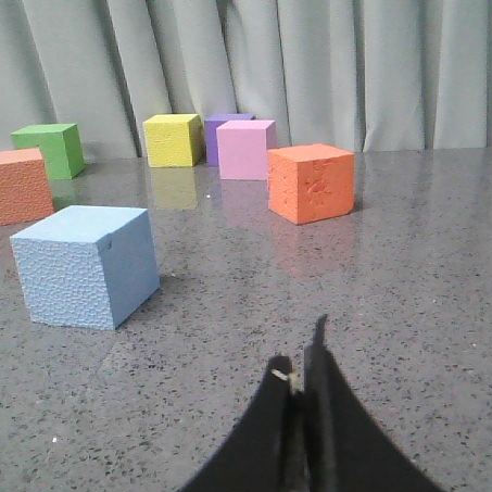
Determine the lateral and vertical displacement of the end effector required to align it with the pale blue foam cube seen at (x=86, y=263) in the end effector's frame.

Go 5 inches left and 2 inches down.

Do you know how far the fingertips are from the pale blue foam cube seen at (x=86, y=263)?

I'd put it at 9 inches.

